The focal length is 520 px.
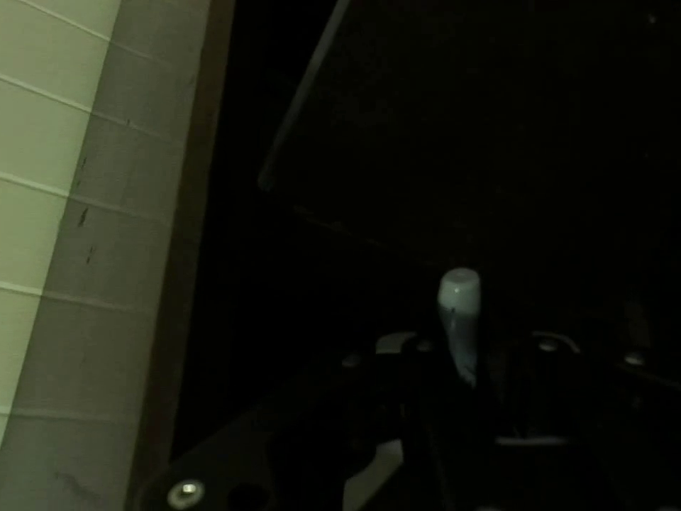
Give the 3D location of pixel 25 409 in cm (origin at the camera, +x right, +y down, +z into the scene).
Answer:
(-17.8, 8.7, 30.5)

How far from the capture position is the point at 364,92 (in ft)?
0.55

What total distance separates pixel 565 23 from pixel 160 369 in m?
0.18

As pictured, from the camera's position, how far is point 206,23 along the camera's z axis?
17.7cm

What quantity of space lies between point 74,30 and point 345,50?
0.42 m

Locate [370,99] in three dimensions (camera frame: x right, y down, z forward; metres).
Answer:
(0.010, -0.050, 0.168)

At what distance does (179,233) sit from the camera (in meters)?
0.14

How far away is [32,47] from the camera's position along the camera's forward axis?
452 millimetres

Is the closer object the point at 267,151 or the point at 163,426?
the point at 163,426

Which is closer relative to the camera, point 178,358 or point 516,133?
point 178,358

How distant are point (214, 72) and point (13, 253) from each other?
0.30 meters

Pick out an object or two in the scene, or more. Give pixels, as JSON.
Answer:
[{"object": "pale-ended stick", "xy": [460, 301]}]

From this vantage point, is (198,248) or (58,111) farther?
(58,111)

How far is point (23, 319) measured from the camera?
381 millimetres

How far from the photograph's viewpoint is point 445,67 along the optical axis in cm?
17.3

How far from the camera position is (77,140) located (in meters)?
0.45

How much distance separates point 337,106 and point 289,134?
0.02m

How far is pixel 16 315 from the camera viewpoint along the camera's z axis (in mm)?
379
